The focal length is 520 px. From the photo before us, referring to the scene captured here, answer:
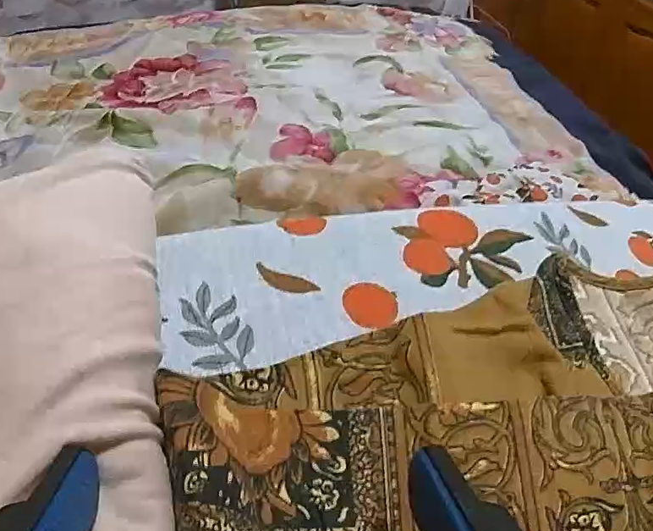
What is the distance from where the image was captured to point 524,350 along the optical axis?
17.5 centimetres

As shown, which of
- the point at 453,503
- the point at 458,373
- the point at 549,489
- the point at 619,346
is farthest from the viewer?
the point at 619,346

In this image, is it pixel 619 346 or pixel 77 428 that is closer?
pixel 77 428

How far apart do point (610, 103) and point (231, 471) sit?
171.4 cm

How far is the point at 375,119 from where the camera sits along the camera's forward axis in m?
0.798

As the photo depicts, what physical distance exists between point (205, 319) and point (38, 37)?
113.6 cm

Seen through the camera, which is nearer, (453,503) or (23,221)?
(453,503)

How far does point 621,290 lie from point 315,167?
1.637ft

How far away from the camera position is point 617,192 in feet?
2.526

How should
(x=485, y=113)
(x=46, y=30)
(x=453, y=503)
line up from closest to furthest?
(x=453, y=503) → (x=485, y=113) → (x=46, y=30)

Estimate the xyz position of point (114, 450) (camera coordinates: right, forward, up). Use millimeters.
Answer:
(-47, 105, -41)

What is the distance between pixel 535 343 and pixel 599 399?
1.25 inches

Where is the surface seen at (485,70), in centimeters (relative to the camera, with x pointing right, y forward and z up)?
(35.1, 104.5, 42.3)

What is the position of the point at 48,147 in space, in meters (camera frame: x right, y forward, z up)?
(-0.402, 0.682, 0.185)

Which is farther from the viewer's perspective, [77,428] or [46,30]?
[46,30]

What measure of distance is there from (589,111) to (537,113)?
18.7cm

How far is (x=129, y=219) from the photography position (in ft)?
0.531

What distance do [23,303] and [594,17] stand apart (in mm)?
1810

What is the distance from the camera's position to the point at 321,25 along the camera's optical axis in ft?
3.579

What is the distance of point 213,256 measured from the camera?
0.628 feet

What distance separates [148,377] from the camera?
12.6cm

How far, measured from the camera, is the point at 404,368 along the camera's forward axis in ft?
0.532

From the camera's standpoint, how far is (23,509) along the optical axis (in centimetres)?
7.5
